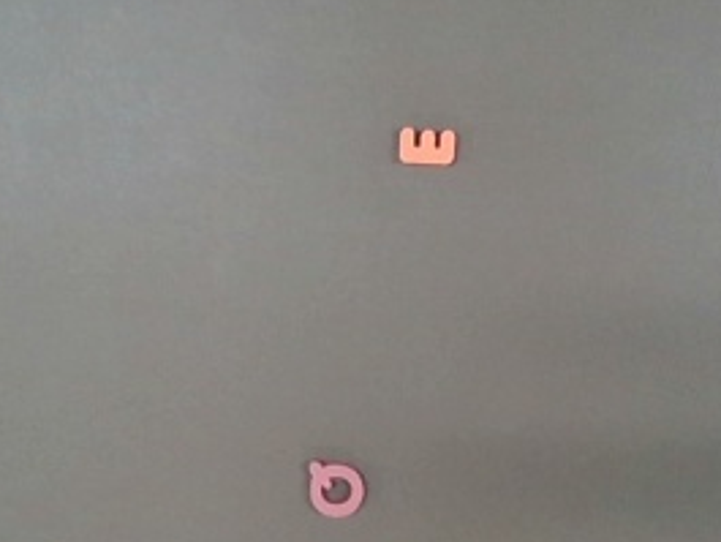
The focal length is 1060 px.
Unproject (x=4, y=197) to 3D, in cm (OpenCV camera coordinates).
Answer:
(-21.2, -4.3, 62.9)

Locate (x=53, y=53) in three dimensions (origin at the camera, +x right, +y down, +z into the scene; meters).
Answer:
(-0.181, -0.128, 0.623)

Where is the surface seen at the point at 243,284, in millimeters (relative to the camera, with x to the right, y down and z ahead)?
(-70, 8, 632)

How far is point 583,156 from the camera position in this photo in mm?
627

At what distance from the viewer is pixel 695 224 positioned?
630mm

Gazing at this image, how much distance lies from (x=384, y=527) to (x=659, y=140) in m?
0.285

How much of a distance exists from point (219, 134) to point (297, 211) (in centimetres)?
6.5

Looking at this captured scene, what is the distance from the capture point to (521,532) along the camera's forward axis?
0.643 m

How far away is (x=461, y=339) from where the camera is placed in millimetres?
635

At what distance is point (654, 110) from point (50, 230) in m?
0.365

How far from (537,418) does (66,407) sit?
0.286 metres

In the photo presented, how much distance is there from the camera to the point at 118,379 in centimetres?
63.7

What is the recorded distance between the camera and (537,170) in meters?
0.627

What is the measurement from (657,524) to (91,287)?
0.374 metres

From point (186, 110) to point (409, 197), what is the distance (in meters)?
0.141

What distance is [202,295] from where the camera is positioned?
0.633 m

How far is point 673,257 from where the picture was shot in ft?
2.071

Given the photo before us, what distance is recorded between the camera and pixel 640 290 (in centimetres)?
63.3
